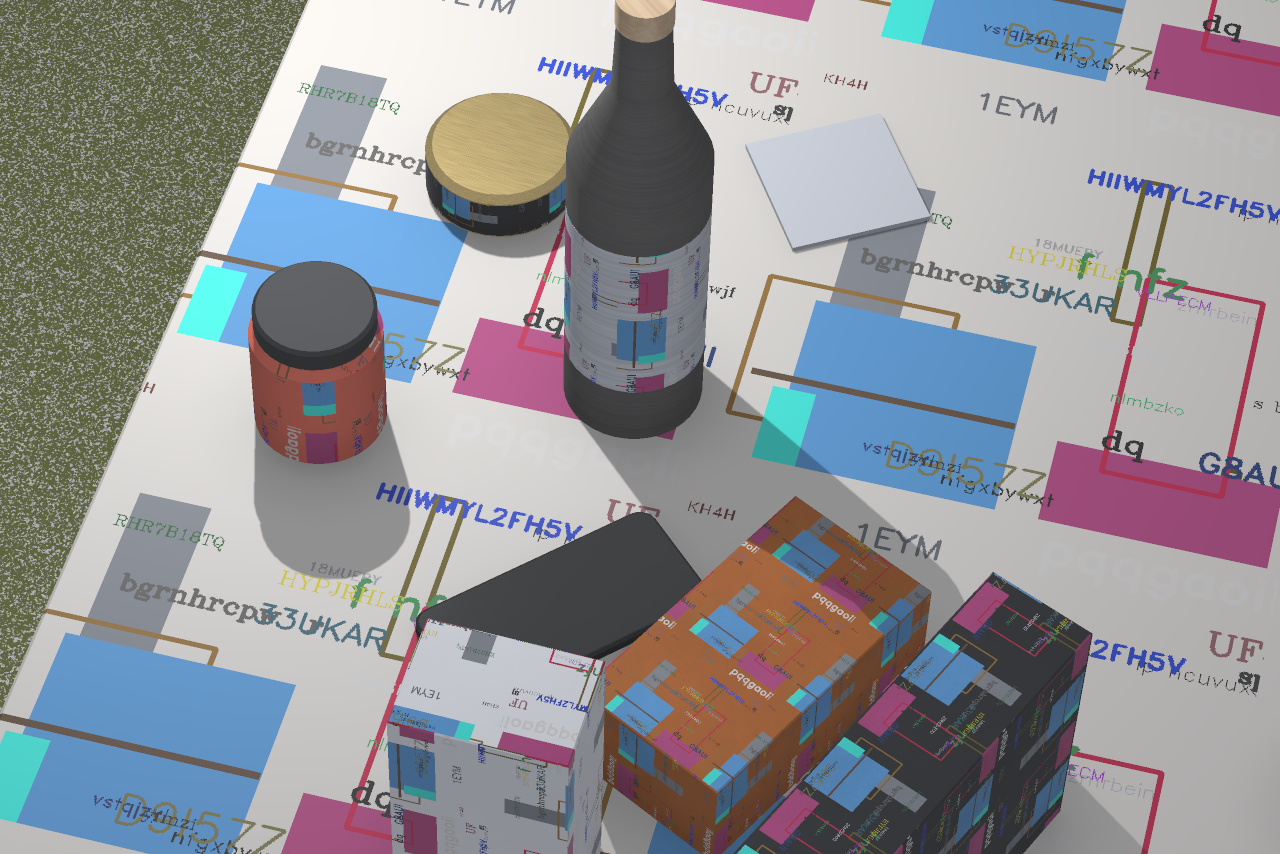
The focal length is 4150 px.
Question: Give an estimate of the distance between the tile seen at (837, 182) and the can seen at (498, 164).
Answer: about 0.20 m

Question: Give an estimate of the distance between the box seen at (756, 675) and the phone seen at (580, 591).
Answer: about 0.14 m

Question: Give an estimate of the distance between the point at (758, 744) and the point at (681, 747).
Answer: about 0.04 m

Question: Give an estimate of the distance between the point at (226, 820) and the point at (583, 245).
Answer: about 0.35 m

